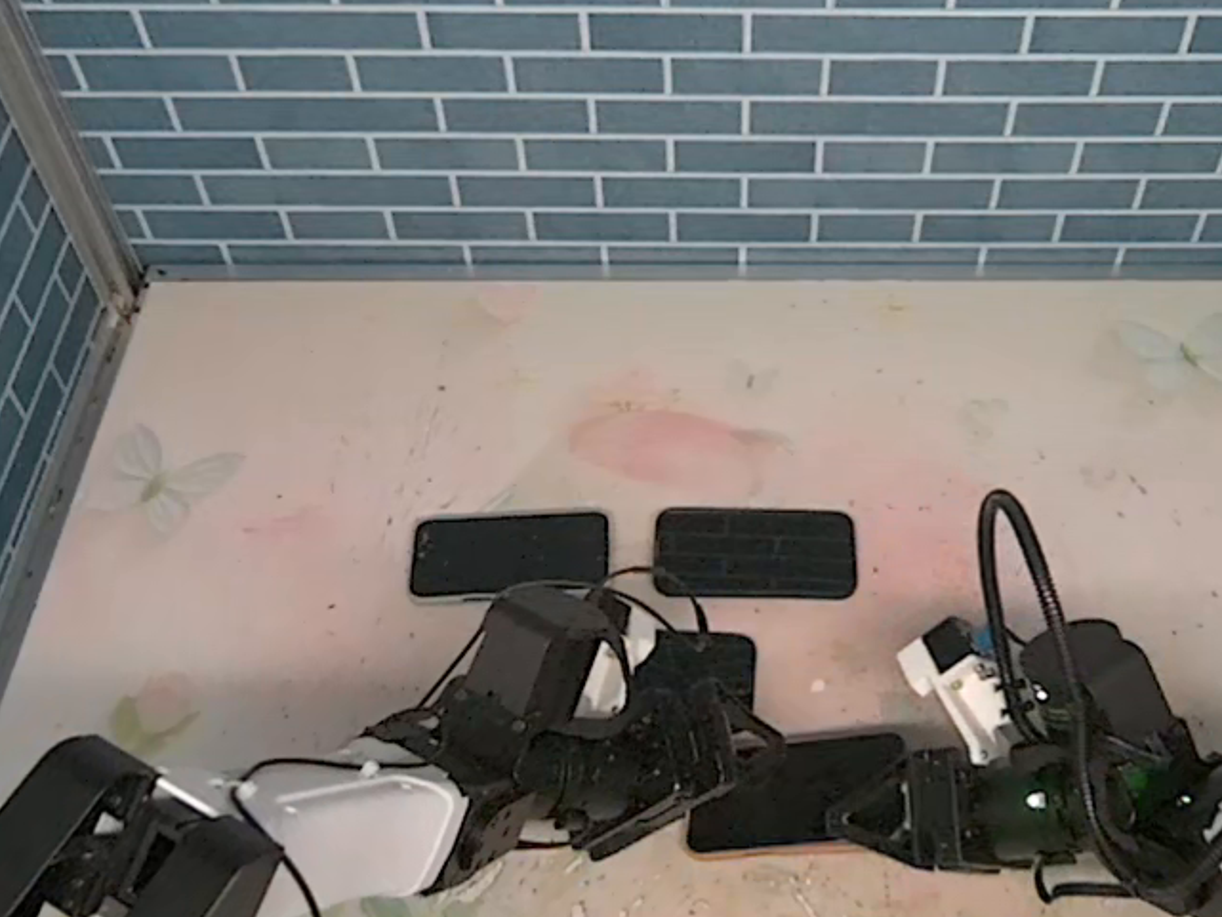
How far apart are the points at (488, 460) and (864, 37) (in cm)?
44.3
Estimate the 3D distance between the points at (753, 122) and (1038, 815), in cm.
61.0
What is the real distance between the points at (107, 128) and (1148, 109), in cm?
85.2
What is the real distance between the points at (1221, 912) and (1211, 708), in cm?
30.3
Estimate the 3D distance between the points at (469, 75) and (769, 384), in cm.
34.5
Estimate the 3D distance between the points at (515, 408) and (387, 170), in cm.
24.0
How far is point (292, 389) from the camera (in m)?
1.159
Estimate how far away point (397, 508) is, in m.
1.082
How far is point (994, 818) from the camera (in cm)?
79.5
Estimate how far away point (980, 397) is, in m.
1.155
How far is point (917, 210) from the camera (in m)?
1.224
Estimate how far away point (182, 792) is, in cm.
51.0
